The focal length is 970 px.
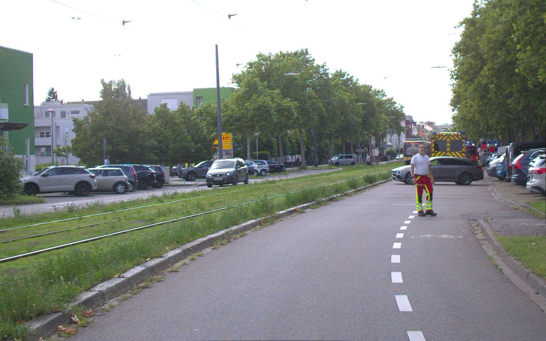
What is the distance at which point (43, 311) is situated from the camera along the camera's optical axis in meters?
8.27

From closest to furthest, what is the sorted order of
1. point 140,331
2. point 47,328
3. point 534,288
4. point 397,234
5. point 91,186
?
point 47,328 → point 140,331 → point 534,288 → point 397,234 → point 91,186

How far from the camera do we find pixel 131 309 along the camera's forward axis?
9.60 metres

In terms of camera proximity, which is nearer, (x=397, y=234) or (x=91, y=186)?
(x=397, y=234)

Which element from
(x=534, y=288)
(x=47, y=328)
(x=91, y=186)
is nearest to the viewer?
(x=47, y=328)

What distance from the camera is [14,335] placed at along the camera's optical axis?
7298 mm

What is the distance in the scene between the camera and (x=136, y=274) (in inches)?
451

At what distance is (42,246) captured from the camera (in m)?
17.1

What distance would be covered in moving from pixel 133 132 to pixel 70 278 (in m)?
67.7

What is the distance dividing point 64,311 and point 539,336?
408 centimetres

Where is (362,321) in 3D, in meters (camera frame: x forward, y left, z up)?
(8.72, -0.81, -1.37)

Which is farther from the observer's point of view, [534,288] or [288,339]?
[534,288]

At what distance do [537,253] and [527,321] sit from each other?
14.0ft

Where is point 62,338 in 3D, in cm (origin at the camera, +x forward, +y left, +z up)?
(809, 173, -141)

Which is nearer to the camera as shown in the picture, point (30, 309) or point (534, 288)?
point (30, 309)

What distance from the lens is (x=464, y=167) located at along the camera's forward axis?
49411 mm

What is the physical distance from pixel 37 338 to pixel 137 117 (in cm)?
7185

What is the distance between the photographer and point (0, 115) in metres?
63.2

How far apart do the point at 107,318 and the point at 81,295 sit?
0.34 m

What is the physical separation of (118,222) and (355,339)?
15.4 meters

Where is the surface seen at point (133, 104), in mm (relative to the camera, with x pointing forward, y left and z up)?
(75769, 10712, 4855)

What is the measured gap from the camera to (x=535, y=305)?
9.49m

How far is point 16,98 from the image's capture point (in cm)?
6591
